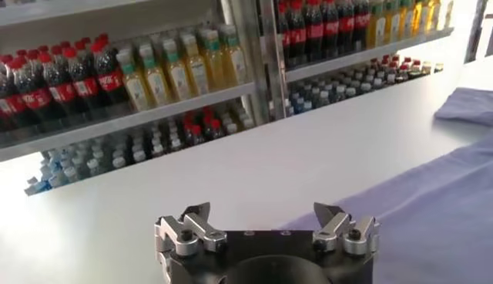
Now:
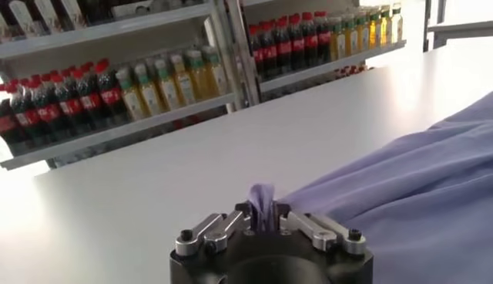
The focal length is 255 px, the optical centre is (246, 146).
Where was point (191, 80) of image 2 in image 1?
[205, 66]
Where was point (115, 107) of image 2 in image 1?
[115, 95]
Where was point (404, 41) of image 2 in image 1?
[452, 28]
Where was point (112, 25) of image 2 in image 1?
out of view
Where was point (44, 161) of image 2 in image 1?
[36, 149]
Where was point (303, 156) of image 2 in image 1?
[413, 234]
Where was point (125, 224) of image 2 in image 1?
out of view
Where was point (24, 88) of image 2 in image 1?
[7, 67]
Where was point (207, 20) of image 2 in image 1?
out of view
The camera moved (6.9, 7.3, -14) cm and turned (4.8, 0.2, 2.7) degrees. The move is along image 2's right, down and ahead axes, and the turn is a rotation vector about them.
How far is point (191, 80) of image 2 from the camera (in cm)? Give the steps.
Match in image 1: (205, 66)
Lens distortion: small
With the camera's turn undone = (205, 66) rotated by (-4.8, -0.2, -2.7) degrees = (202, 91)
Parallax in x = 202 − 191 = 11 px
Pixels from centre = 202 − 246 = -44 px
Depth = (focal length × move right − pixels from centre × move ahead) ÷ parallax = (255 × 6.9 − (-44) × (-14)) ÷ 11 = (1759.5 − 616) ÷ 11 = 1143.5 ÷ 11 = 104.0 cm
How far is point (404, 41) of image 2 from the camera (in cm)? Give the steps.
Match in image 1: (452, 28)
Lens distortion: small
With the camera's turn undone = (452, 28) rotated by (-4.8, -0.2, -2.7) degrees = (438, 44)
Parallax in x = 438 − 404 = 34 px
Pixels from centre = 438 − 246 = 192 px
Depth = (focal length × move right − pixels from centre × move ahead) ÷ parallax = (255 × 6.9 − 192 × (-14)) ÷ 34 = (1759.5 − (-2688)) ÷ 34 = 4447.5 ÷ 34 = 130.8 cm
